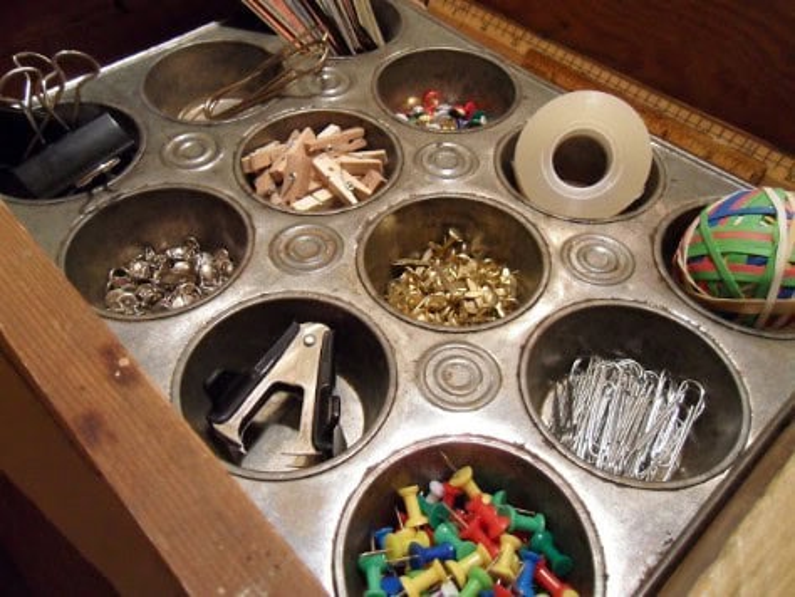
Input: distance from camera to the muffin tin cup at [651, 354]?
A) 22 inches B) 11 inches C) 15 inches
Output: C
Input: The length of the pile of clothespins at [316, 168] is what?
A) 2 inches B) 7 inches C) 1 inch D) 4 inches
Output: A
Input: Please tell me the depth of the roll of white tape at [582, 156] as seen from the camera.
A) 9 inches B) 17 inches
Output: B
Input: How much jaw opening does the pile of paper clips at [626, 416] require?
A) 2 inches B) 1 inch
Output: A
